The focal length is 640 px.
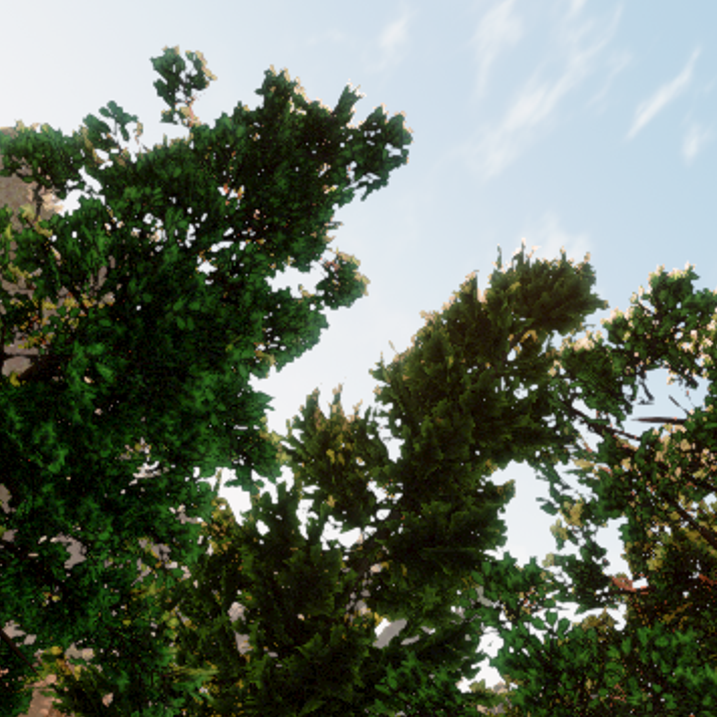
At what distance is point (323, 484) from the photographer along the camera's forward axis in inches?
654

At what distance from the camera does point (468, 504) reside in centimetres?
1613

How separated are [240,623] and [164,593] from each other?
1.88m

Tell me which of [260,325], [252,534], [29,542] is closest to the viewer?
[29,542]

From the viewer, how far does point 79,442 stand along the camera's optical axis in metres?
7.41

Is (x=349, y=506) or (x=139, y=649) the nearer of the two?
(x=139, y=649)

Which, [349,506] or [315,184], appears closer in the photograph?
[315,184]

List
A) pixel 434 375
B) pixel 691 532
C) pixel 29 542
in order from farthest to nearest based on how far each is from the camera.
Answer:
pixel 691 532 > pixel 434 375 > pixel 29 542

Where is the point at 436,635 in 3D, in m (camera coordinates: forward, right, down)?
(13.62, 1.70, 6.17)

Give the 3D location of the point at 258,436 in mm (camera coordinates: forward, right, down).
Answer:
(9482, -1498, 1199)

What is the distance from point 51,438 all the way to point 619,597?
19561 millimetres

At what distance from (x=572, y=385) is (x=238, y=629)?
9518 mm

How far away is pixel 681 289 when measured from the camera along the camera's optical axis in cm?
1306

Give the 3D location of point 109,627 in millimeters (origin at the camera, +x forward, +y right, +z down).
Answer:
(7464, -3054, 3307)

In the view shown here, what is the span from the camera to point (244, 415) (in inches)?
377

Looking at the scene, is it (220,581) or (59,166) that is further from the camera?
(220,581)

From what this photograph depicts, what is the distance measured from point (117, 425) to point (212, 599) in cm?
769

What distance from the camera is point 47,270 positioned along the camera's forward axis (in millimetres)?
8174

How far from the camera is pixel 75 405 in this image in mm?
6281

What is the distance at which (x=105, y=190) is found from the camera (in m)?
9.64

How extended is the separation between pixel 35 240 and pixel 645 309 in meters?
10.7

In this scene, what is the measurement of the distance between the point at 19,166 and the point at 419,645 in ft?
42.1

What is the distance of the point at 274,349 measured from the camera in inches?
415
